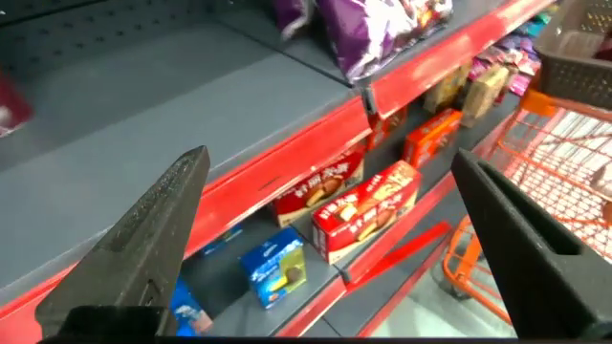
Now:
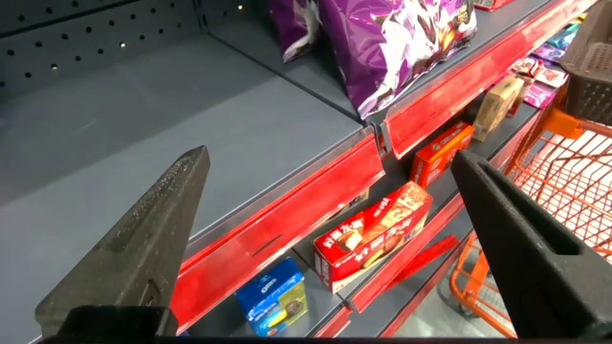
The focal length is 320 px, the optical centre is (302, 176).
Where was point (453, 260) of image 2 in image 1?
[446, 245]
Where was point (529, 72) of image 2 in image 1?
[513, 62]
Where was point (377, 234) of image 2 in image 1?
[369, 207]
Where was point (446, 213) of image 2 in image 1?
[436, 192]
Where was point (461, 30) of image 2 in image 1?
[437, 10]
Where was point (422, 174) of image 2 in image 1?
[412, 156]
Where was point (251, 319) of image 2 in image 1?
[255, 279]
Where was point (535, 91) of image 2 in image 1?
[520, 81]
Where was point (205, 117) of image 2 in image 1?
[215, 84]
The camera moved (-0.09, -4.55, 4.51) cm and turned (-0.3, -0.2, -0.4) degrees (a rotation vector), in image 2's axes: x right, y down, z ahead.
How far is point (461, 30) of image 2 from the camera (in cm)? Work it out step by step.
In image 1: (437, 10)
Lens distortion: small
Corrected for the turn = (437, 10) rotated by (0.3, 0.2, 0.4) degrees = (440, 9)
Shift in x = 440 − 461 = -21 px
Pixels from centre = 440 − 302 = 138 px
Depth = (focal length × move right − pixels from centre × move ahead) ÷ shift = (320 × (-0.09) − 138 × 4.51) ÷ (-21) = (-28.8 − 622.38) ÷ (-21) = -651.18 ÷ (-21) = 31.0 cm
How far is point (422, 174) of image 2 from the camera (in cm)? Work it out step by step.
In image 1: (412, 156)
Lens distortion: small
Corrected for the turn = (412, 156) rotated by (0.3, 0.2, 0.4) degrees = (413, 155)
Shift in y = 155 − 174 = -19 px
Pixels from centre = 155 − 176 = -21 px
Depth = (focal length × move down − pixels from centre × move ahead) ÷ shift = (320 × (-4.55) − (-21) × 4.51) ÷ (-19) = (-1456 − (-94.71)) ÷ (-19) = -1361.29 ÷ (-19) = 71.6 cm
